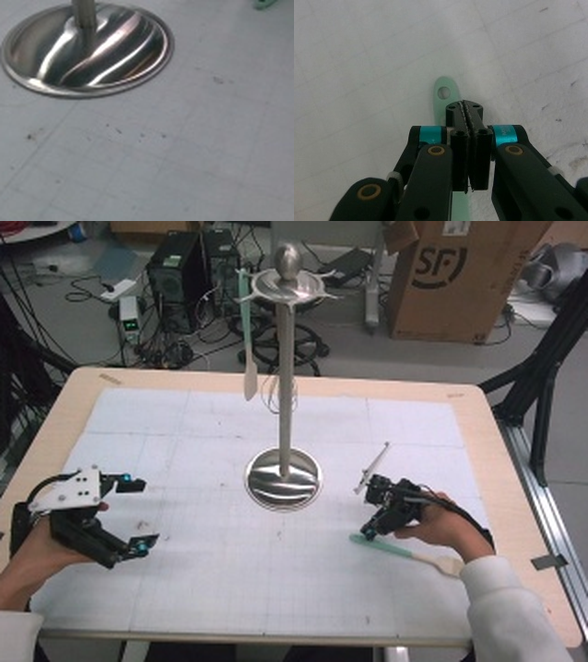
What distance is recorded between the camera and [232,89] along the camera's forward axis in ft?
0.964

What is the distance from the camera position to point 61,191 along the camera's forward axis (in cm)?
22.2

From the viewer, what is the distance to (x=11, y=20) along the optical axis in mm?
368

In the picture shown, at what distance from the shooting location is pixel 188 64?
0.316 meters

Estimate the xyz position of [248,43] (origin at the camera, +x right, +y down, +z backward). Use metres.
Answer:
(0.087, -0.057, -0.340)

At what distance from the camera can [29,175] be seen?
23.1 centimetres

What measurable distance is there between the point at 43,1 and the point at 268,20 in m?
0.223

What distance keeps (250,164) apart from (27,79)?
174 mm

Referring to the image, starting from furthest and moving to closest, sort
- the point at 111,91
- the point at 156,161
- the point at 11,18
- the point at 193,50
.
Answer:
1. the point at 11,18
2. the point at 193,50
3. the point at 111,91
4. the point at 156,161

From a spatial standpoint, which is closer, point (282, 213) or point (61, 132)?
point (282, 213)

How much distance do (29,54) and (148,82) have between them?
0.103 metres

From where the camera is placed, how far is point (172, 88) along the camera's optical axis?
294 mm

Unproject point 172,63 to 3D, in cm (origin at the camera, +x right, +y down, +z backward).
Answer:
(2.0, -3.8, -31.9)

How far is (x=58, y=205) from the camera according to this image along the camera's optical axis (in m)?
0.215

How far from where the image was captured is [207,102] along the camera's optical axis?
28.3 cm

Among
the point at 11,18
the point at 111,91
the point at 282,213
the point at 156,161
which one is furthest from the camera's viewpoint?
the point at 11,18

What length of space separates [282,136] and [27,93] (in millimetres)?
184

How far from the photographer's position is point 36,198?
0.716ft

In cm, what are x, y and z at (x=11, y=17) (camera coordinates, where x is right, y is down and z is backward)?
(-13.1, -9.0, -37.3)

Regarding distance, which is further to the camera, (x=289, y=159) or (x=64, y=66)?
(x=64, y=66)

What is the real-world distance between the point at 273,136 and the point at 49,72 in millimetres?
171

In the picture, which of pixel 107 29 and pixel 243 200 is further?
pixel 107 29

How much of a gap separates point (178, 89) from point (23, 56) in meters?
0.130
